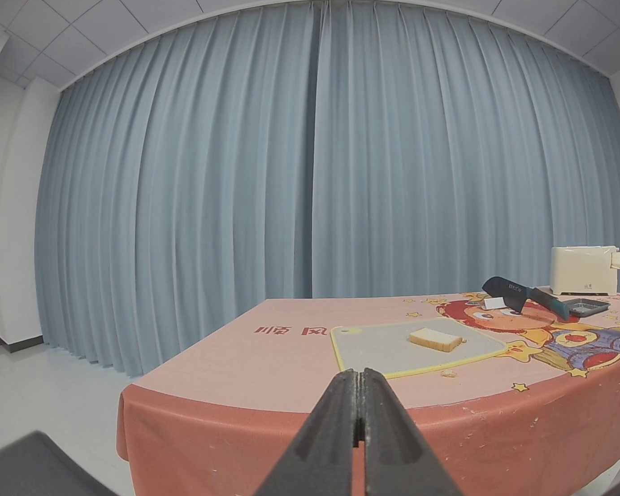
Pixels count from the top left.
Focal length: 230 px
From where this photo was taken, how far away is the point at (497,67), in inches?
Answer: 43.6 inches
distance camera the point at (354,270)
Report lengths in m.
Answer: 1.222 meters
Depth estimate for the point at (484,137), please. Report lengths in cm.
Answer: 113.7 centimeters
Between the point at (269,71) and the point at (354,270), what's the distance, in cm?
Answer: 138.4 centimeters
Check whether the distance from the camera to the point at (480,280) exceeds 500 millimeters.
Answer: yes
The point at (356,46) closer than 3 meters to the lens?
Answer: yes
